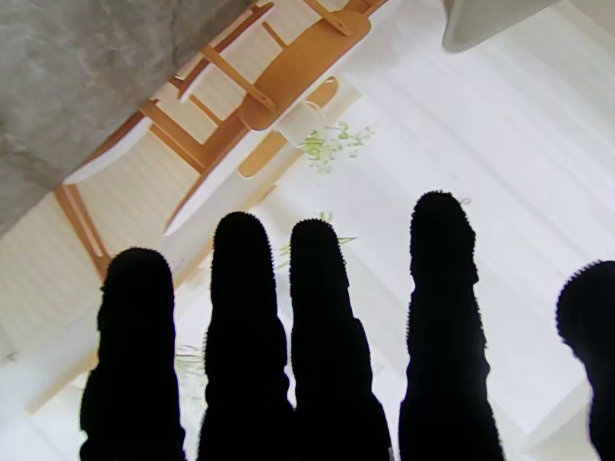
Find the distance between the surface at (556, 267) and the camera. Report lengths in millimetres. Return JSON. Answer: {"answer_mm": 378}
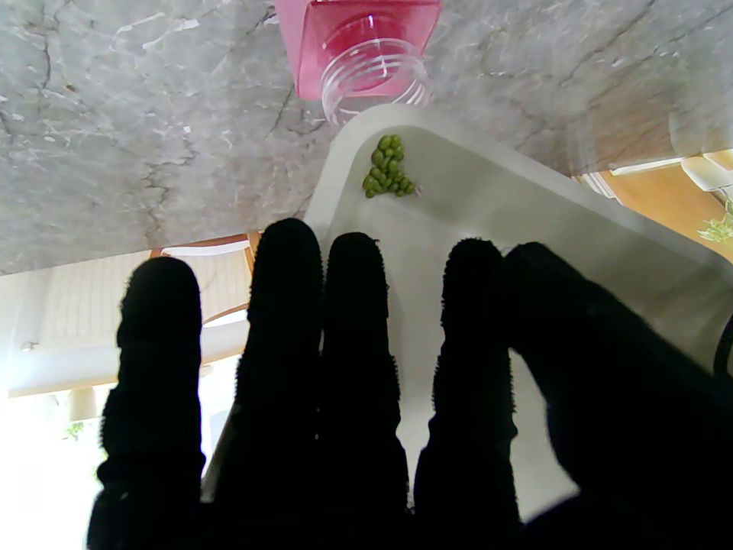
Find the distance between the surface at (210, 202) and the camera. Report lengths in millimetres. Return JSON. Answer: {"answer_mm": 505}
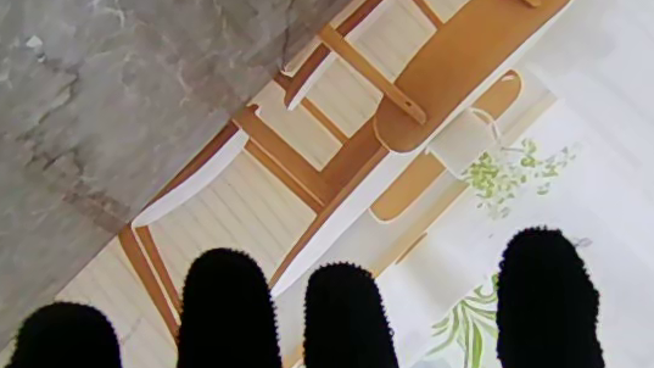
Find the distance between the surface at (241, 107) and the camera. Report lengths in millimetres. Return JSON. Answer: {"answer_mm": 565}
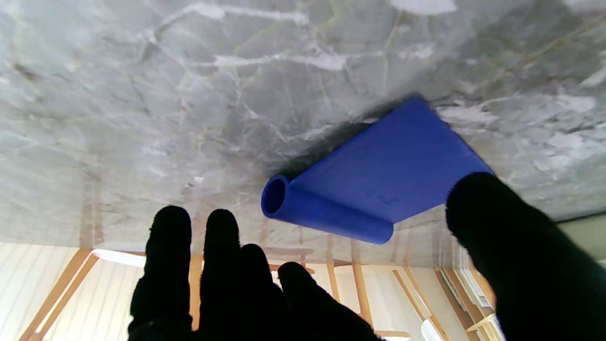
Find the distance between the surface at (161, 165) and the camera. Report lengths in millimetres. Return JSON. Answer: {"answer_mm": 144}
